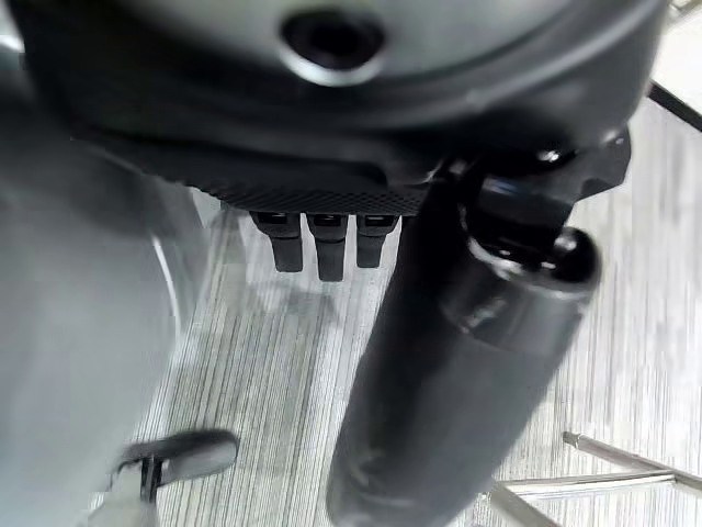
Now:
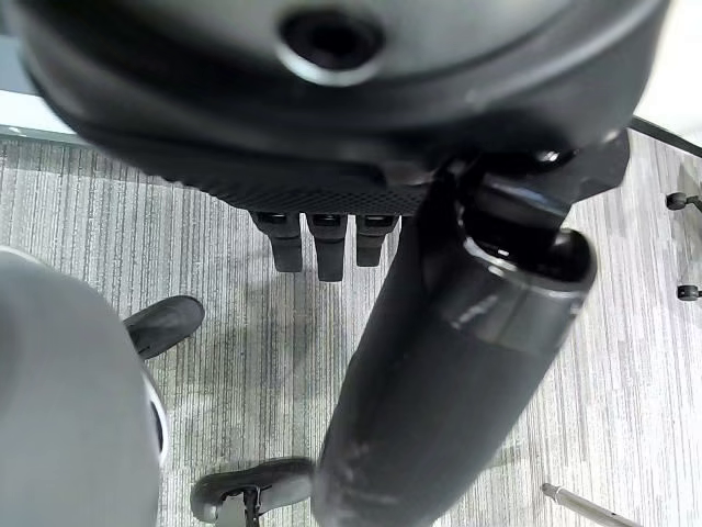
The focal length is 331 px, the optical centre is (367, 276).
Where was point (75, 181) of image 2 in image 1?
hidden
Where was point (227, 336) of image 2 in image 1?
hidden
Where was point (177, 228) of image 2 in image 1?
hidden
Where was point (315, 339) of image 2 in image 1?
hidden
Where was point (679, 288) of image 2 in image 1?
out of view
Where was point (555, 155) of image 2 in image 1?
on the gripper
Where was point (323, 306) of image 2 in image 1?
hidden
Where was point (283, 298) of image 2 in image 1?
hidden
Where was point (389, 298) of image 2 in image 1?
on the gripper
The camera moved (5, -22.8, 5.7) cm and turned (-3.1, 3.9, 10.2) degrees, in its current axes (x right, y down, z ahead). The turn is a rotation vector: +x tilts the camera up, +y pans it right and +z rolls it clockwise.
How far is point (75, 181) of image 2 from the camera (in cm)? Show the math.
Match in image 1: hidden, so can't triangulate
Estimated depth ≈ 48.1 cm
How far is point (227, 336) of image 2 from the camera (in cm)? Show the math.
Match in image 1: hidden, so can't triangulate
Estimated depth ≈ 53.0 cm
